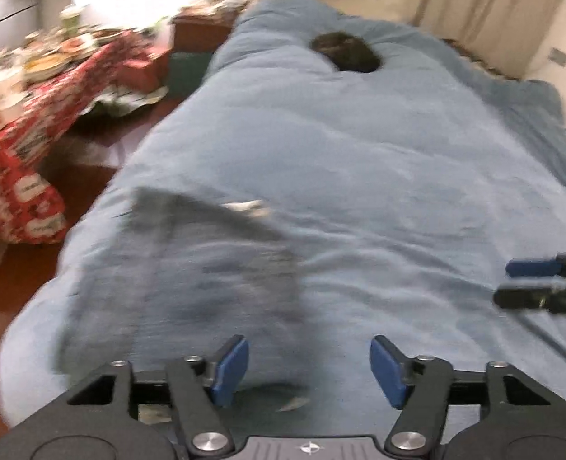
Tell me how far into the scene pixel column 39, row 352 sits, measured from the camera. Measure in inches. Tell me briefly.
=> Along the camera's viewing axis, pixel column 39, row 352 is 10.1 in out.
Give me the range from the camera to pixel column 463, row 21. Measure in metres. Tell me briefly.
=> The depth of pixel column 463, row 21 is 1.447 m.
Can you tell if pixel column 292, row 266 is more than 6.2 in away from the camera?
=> Yes.
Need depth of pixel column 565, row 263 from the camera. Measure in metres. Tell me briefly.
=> Along the camera's viewing axis, pixel column 565, row 263 is 0.226 m out.
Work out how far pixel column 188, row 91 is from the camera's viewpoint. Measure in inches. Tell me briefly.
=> The range from the camera to pixel column 188, row 91 is 70.3 in.
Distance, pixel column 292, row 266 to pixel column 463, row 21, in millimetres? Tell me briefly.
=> Measured point to point, pixel column 292, row 266 and pixel column 463, row 21 are 1952 mm apart.
